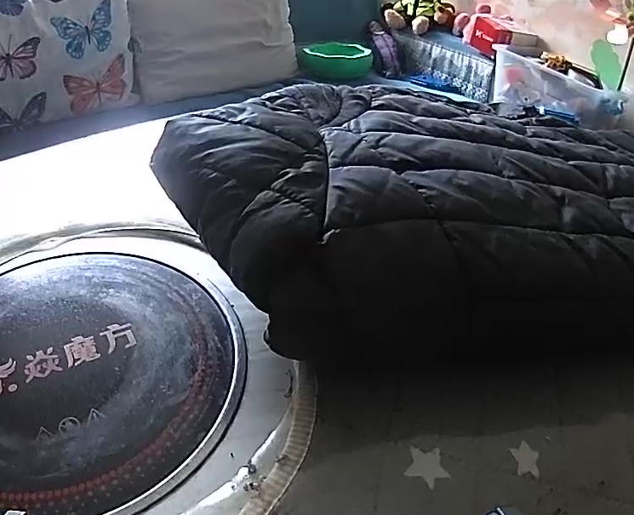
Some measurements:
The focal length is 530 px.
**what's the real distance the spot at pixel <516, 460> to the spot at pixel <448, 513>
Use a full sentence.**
In the real scene, the spot at pixel <516, 460> and the spot at pixel <448, 513> are separated by 6.1 cm, point to point.

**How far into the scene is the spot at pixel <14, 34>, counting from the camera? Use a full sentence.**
As far as I can tell, the spot at pixel <14, 34> is 128.2 cm from the camera.

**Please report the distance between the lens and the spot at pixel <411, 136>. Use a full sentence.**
The spot at pixel <411, 136> lies at roughly 36.4 cm from the camera.

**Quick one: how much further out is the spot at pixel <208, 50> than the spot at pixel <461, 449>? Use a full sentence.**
Compared with the spot at pixel <461, 449>, the spot at pixel <208, 50> is farther from the lens by 137.3 cm.

